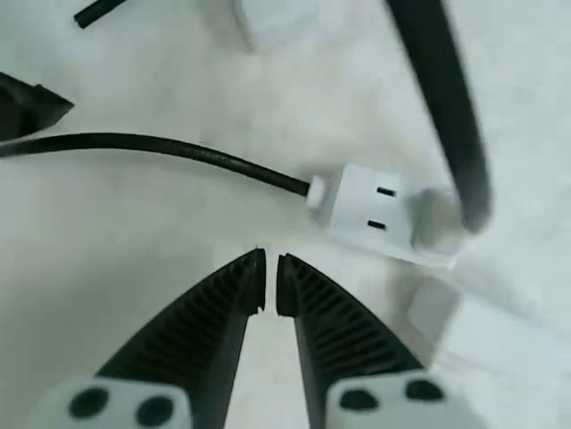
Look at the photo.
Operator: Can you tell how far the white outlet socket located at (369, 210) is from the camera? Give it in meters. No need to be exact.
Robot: I'd estimate 0.15 m.
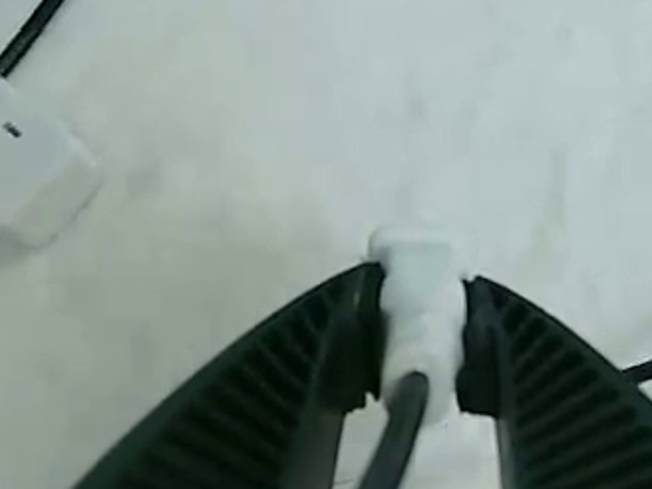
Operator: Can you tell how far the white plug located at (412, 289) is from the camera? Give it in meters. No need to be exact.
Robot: I'd estimate 0.13 m.
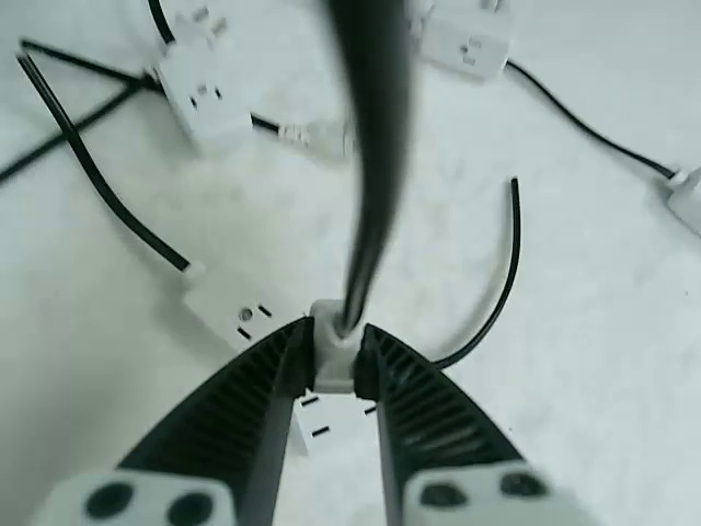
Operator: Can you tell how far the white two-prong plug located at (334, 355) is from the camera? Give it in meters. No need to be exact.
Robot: I'd estimate 0.12 m.
